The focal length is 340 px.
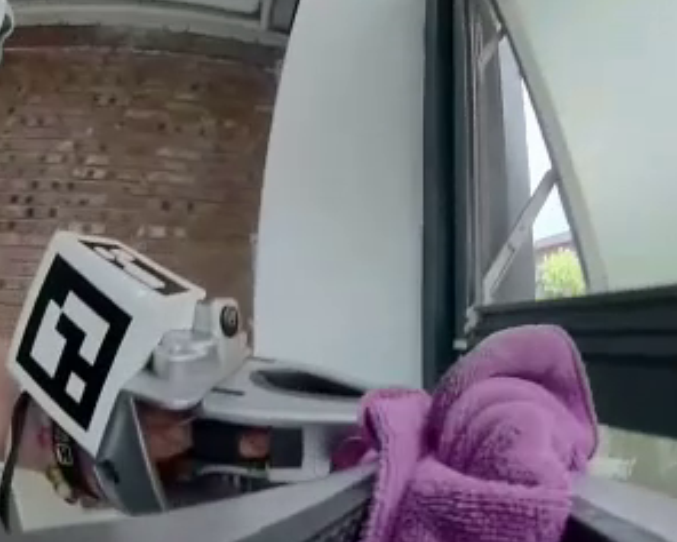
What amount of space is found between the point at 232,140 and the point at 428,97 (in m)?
1.238

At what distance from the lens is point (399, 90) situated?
0.562 m

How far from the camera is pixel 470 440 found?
0.082m

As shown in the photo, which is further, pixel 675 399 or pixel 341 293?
pixel 341 293

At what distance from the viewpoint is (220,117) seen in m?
1.581

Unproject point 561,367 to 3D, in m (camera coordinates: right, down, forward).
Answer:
(0.069, 0.031, 0.091)

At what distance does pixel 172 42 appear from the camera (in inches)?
61.42

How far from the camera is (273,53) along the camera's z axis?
166.9 centimetres

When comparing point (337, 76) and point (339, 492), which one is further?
point (337, 76)

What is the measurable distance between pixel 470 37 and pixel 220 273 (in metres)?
1.273

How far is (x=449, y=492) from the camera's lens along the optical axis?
6.8cm

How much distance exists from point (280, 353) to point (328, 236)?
169 mm

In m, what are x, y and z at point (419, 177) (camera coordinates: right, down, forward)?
(0.126, -0.155, 0.548)

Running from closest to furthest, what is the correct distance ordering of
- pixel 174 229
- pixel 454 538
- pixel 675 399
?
1. pixel 454 538
2. pixel 675 399
3. pixel 174 229

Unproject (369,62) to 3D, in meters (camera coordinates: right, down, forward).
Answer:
(0.034, -0.355, 0.555)

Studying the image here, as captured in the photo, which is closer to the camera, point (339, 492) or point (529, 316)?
point (339, 492)

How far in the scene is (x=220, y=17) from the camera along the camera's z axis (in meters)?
1.480

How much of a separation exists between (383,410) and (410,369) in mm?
415

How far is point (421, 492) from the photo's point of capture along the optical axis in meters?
0.074

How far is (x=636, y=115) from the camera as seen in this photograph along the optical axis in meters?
0.367

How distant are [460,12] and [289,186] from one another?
46.0 centimetres

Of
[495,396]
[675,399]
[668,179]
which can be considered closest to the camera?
[495,396]

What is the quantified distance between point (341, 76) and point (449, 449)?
58.0 centimetres
